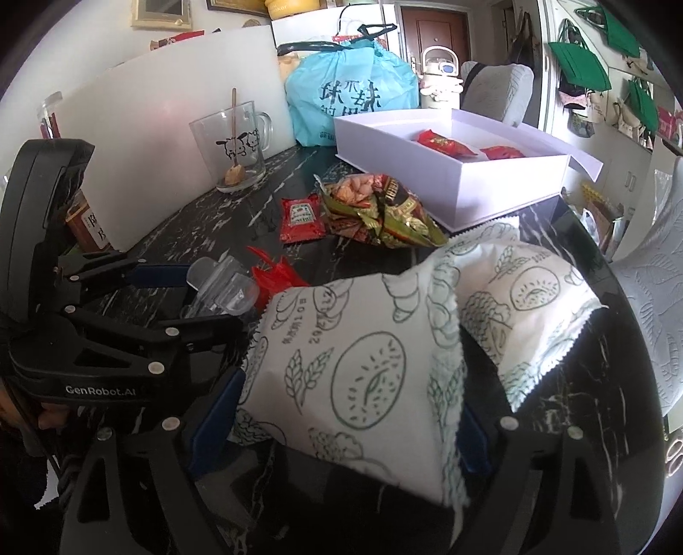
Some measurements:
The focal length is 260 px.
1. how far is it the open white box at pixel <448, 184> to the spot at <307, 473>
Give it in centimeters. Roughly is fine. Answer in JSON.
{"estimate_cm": 20}
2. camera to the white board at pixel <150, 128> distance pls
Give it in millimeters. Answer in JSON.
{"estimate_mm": 217}
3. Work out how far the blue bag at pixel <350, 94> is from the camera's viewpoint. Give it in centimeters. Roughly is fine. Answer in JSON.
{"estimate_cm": 28}
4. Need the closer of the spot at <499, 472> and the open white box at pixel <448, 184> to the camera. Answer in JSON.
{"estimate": "spot at <499, 472>"}
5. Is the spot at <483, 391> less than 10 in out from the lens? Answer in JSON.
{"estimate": true}
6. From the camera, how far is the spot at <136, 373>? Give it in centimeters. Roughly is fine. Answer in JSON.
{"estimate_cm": 8}
